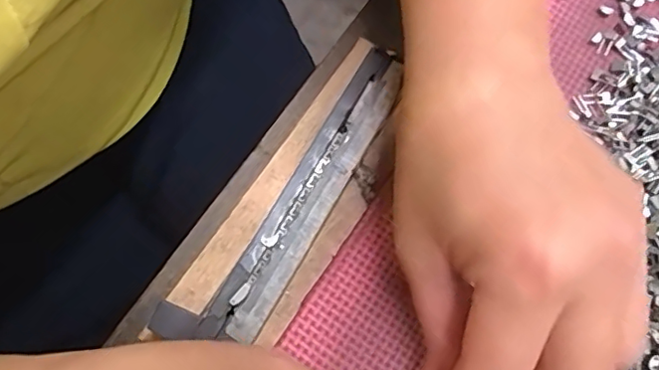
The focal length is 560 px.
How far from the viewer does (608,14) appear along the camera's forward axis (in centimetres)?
27.7

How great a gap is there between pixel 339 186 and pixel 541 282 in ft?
0.34

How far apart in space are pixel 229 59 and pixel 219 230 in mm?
221

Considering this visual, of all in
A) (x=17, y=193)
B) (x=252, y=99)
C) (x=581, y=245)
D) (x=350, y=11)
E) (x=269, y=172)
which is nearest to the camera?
(x=581, y=245)

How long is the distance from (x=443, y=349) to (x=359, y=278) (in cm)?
5.7

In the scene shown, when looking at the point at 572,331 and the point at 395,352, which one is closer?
the point at 572,331

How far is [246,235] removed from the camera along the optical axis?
10.10 inches

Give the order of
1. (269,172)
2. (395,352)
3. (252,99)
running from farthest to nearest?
(252,99) > (269,172) > (395,352)

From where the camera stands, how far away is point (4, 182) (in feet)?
1.08

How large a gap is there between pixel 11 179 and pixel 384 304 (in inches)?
9.33

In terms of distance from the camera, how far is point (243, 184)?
26.5cm

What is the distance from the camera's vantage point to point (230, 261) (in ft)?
0.83

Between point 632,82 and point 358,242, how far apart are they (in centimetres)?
15.3

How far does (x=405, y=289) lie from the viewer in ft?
0.79

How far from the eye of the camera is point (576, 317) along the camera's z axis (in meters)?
0.15

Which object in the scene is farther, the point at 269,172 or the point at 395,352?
the point at 269,172

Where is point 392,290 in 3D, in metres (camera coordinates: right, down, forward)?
(0.027, 0.046, 0.241)

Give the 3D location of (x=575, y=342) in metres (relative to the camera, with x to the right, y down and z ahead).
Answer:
(0.070, 0.045, 0.158)

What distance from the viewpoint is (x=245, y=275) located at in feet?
0.73

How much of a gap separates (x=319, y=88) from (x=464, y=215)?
0.446 feet

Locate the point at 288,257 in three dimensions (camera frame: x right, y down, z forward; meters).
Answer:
(-0.017, 0.029, 0.226)

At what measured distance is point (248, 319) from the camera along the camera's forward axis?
21.9 cm

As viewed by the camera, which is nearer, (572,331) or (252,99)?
(572,331)
